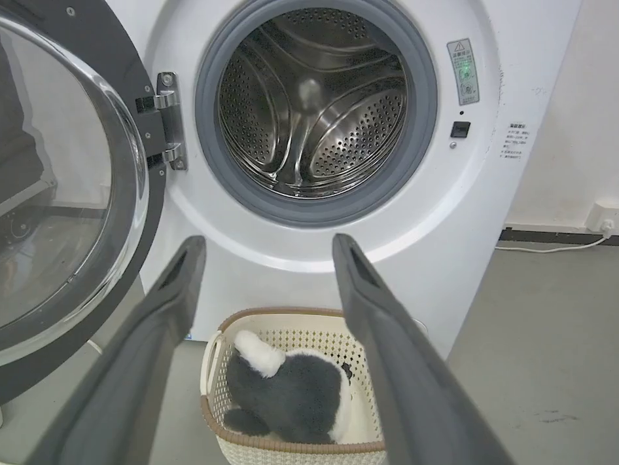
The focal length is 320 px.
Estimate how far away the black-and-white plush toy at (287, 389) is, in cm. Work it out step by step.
Physical span ~ 20.7 cm
Endpoints: (226, 379), (350, 400)
Span in the image = sqrt((350 - 226)**2 + (400 - 379)**2) = 126 px
Depth = focal length * physical span / span in the image = 320 * 20.7 / 126 = 52.6 cm
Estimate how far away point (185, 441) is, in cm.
53.0
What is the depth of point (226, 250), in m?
0.55
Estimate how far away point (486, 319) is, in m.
0.77
